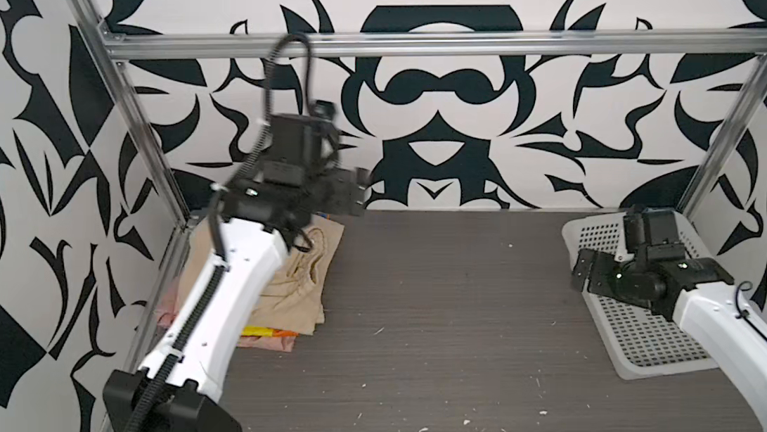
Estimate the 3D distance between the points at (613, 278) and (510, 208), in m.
0.536
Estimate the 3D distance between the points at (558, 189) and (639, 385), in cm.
49.2
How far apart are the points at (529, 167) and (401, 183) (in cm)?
29.3
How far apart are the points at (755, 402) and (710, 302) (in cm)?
11.7
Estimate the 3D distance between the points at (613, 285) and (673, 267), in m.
0.158
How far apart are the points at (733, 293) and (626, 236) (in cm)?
16.7
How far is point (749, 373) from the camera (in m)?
0.516
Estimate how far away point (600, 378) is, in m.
0.970
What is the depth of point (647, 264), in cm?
67.8
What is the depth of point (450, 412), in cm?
93.3
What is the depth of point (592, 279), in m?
0.805
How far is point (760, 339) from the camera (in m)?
0.526
